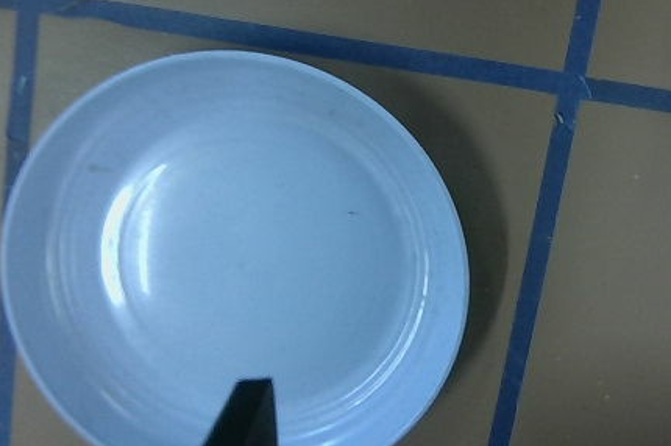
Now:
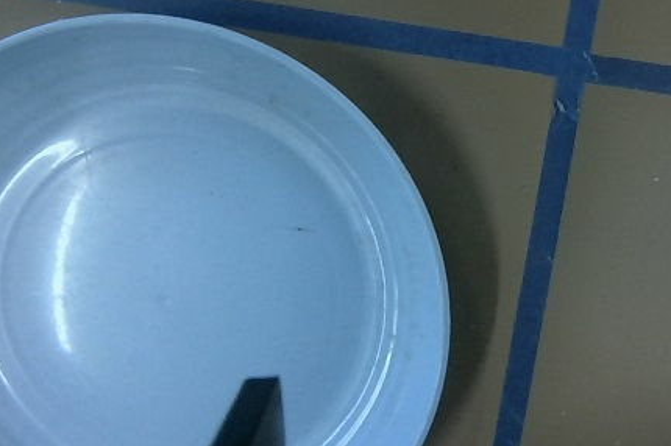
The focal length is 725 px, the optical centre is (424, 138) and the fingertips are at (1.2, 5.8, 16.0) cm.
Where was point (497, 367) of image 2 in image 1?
[505, 320]
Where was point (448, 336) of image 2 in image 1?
[467, 296]
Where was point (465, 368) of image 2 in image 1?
[481, 321]
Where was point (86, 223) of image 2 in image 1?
[185, 206]
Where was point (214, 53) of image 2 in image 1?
[288, 79]
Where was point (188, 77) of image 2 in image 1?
[266, 95]
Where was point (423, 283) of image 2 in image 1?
[448, 256]
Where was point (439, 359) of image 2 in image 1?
[460, 314]
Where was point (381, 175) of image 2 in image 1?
[416, 172]
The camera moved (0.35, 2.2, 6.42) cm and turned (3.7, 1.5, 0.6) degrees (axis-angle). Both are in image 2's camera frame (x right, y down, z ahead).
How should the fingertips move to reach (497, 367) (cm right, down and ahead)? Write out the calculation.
Match in image 1: (505, 320)
Lens distortion: small
With the camera's turn undone = (505, 320) rotated by (-3.7, -1.5, -0.6) degrees = (489, 369)
Parallax in x = 489 - 497 = -8 px, too small to triangulate
Estimated depth ≈ 26.0 cm
Right of the camera = (x - centre x) · depth / focal length = (497 - 424) · 26.0 / 725 = 2.6 cm
Down from the camera = (y - centre y) · depth / focal length = (367 - 138) · 26.0 / 725 = 8.2 cm
Offset = (right, down, depth) - fingertips = (2.6, 8.2, 26.0) - (1.2, 5.8, 16.0) = (1.4, 2.4, 10.0) cm
Between the fingers? no
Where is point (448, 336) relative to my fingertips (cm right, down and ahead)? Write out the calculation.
Match in image 1: (467, 296)
Lens distortion: small
With the camera's turn undone = (467, 296) rotated by (-3.7, -1.5, -0.6) degrees = (450, 345)
Parallax in y = 345 - 336 = 9 px, too small to triangulate
Estimated depth ≈ 23.4 cm
Right of the camera = (x - centre x) · depth / focal length = (448 - 424) · 23.4 / 725 = 0.8 cm
Down from the camera = (y - centre y) · depth / focal length = (336 - 138) · 23.4 / 725 = 6.4 cm
Offset = (right, down, depth) - fingertips = (0.8, 6.4, 23.4) - (1.2, 5.8, 16.0) = (-0.4, 0.6, 7.4) cm
Between the fingers? no
